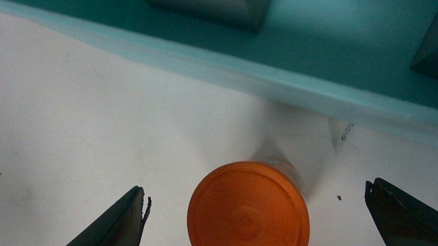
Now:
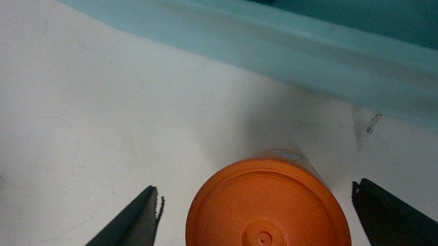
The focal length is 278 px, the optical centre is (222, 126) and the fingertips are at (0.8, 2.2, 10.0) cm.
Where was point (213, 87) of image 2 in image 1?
[210, 106]
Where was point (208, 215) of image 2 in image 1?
[203, 204]
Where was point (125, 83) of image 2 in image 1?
[135, 105]
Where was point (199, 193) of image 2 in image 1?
[196, 188]
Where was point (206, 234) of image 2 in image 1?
[202, 219]
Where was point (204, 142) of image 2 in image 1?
[203, 151]
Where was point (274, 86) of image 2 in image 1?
[261, 104]
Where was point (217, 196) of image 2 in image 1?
[211, 190]
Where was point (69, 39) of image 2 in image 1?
[87, 69]
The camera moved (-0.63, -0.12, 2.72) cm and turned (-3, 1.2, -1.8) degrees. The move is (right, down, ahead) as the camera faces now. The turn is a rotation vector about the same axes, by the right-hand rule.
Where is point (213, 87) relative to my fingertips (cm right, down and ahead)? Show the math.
Same point in image 1: (210, 106)
Lens distortion: small
Without the rotation = (210, 106) rotated by (3, -1.2, 1.8) degrees = (205, 91)
Shift in x = 205 - 213 = -8 px, too small to triangulate
Estimated depth ≈ 16.3 cm
Right of the camera = (x - centre x) · depth / focal length = (213 - 222) · 16.3 / 278 = -0.5 cm
Down from the camera = (y - centre y) · depth / focal length = (87 - 126) · 16.3 / 278 = -2.3 cm
Offset = (right, down, depth) - fingertips = (-0.5, -2.3, 16.3) - (0.8, 2.2, 10.0) = (-1.3, -4.5, 6.3) cm
Between the fingers? no
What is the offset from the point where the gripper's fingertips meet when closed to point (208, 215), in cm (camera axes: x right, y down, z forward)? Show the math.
Same point in image 1: (203, 204)
Lens distortion: small
Without the rotation = (203, 204) rotated by (3, -1.2, 1.8) degrees = (195, 188)
Shift in y = 188 - 215 = -27 px
Pixels from centre = 188 - 126 = 62 px
Depth = (focal length · move down - pixels from centre · move ahead) / shift = (278 · (-0.12) - 62 · 2.72) / (-27) = (-33.36 - 168.64) / (-27) = -202 / (-27) = 7.5 cm
Right of the camera = (x - centre x) · depth / focal length = (208 - 222) · 7.5 / 278 = -0.4 cm
Down from the camera = (y - centre y) · depth / focal length = (215 - 126) · 7.5 / 278 = 2.4 cm
Offset = (right, down, depth) - fingertips = (-0.4, 2.4, 7.5) - (0.8, 2.2, 10.0) = (-1.2, 0.2, -2.5) cm
Between the fingers? maybe
